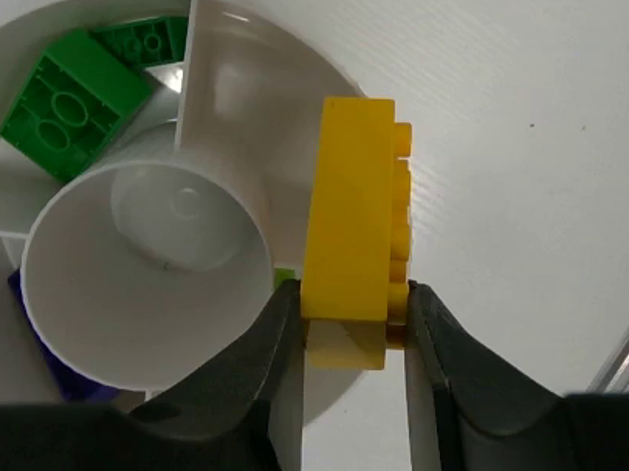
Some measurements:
Input: Along the gripper's pointing direction, how far is the fingertip plane from the green lego @ (79,95)? Answer in m.
Output: 0.086
Input: Give the horizontal offset in the image from the fingertips to the green lego @ (79,95). Answer in m. Use signs: + is right.
Output: -0.096
Input: How far is the yellow lego @ (358,250) from my fingertips? Answer in m.
Output: 0.016
